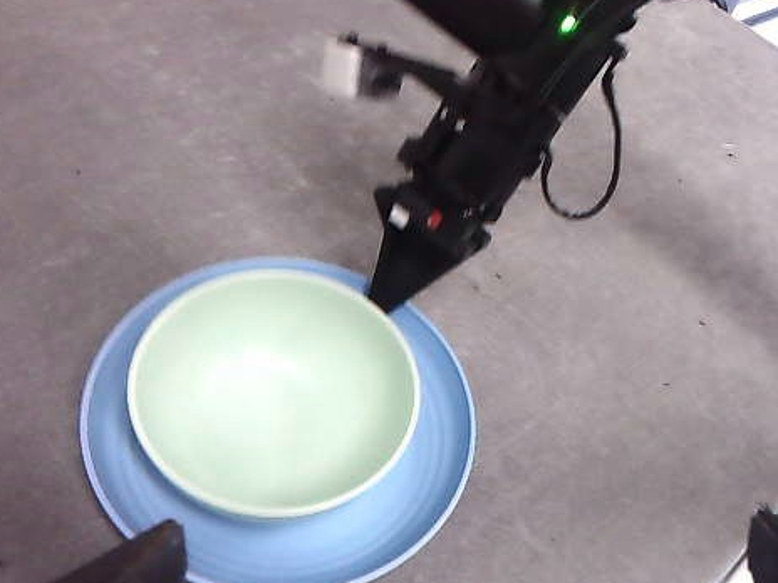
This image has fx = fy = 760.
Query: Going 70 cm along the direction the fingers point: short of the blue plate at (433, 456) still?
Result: No
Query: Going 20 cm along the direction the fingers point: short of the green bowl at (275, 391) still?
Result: Yes
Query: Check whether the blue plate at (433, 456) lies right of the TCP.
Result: No
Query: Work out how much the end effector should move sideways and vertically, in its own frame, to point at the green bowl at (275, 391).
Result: The gripper should go 11.6 cm to the left and 10.7 cm down.
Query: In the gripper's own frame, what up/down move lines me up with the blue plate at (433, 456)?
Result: Move 14.3 cm down.
